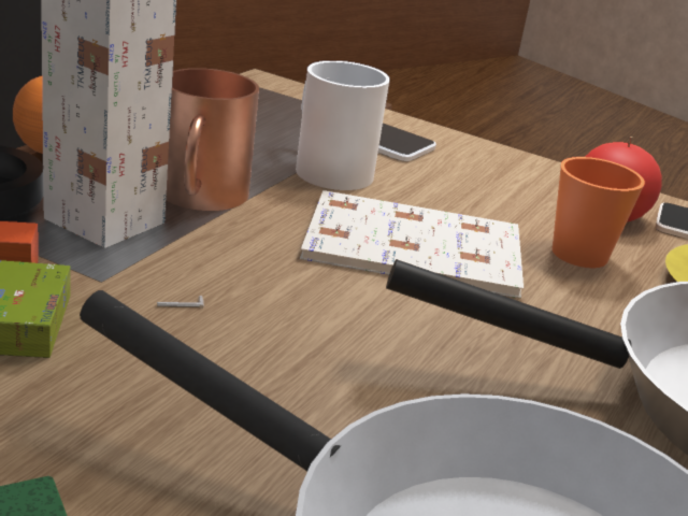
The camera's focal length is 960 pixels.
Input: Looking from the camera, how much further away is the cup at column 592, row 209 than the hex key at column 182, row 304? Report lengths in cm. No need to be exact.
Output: 12 cm
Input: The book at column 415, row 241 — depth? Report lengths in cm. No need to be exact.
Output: 84 cm
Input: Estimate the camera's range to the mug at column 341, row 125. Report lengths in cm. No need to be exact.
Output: 91 cm
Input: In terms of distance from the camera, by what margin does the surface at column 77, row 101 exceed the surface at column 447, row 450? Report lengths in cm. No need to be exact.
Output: 16 cm
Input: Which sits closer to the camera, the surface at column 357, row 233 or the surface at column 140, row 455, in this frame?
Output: the surface at column 140, row 455
